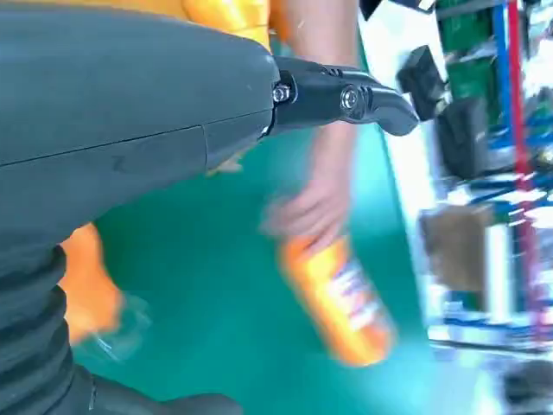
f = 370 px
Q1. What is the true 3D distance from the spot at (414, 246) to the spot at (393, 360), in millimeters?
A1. Measured in 3D, the distance from the spot at (414, 246) to the spot at (393, 360) is 251 mm.

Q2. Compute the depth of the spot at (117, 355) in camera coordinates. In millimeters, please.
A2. The spot at (117, 355) sits 310 mm from the camera.

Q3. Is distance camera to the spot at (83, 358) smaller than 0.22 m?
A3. no

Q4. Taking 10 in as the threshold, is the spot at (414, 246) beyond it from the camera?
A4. yes

